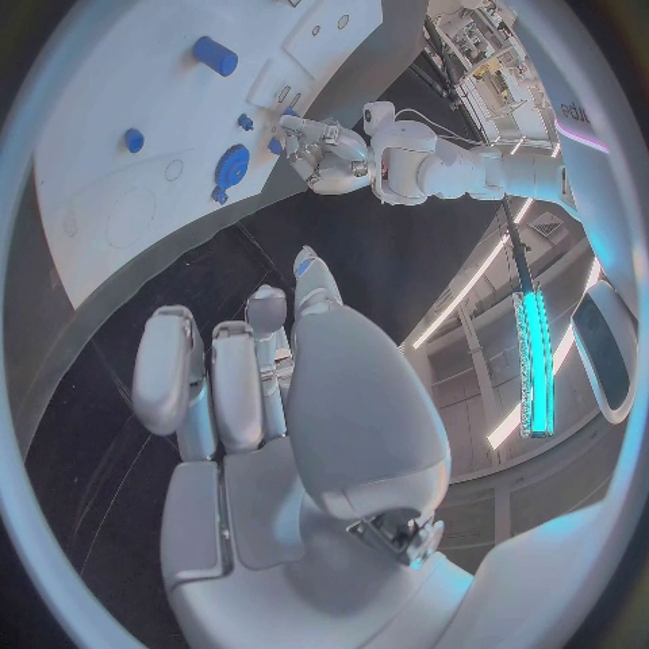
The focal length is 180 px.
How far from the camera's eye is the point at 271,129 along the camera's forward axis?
0.21m

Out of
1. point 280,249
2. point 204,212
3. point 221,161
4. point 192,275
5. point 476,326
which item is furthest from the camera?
point 476,326

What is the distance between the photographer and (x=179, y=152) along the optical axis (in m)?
0.12

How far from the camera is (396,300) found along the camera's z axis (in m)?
1.19

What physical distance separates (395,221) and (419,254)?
0.26 metres

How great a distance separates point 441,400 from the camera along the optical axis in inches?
90.99

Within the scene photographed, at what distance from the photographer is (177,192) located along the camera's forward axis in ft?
0.53

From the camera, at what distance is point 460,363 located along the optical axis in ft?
7.30

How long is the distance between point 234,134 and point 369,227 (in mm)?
953

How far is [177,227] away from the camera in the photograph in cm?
20.5

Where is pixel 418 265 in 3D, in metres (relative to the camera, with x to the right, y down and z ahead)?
(0.675, -0.317, 1.103)

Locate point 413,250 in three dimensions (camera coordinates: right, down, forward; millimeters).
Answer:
(617, -384, 1065)

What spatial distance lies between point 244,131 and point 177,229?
147mm

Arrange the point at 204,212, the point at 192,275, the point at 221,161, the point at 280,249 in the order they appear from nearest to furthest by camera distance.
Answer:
the point at 221,161
the point at 204,212
the point at 192,275
the point at 280,249

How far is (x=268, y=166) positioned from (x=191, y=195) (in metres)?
0.19

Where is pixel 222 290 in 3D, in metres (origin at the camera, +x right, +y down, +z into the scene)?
(-0.413, -0.117, 0.712)

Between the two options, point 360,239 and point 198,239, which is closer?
point 198,239

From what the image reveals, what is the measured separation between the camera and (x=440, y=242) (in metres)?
1.05

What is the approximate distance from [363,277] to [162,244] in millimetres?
1053

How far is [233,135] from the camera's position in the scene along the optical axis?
174 mm

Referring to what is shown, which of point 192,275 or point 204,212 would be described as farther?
point 192,275

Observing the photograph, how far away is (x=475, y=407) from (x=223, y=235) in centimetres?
325.2

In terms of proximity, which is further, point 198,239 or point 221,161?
point 198,239
